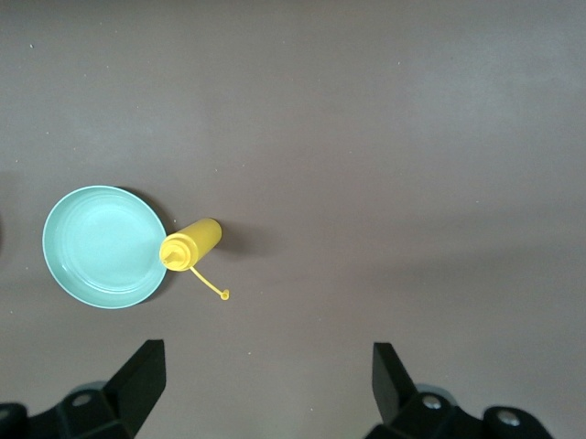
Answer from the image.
the yellow squeeze bottle seen at (184,247) ahead of fingertips along the tool axis - 0.257m
the yellow squeeze bottle seen at (184,247) lateral displacement from the jaws - left: 0.118m
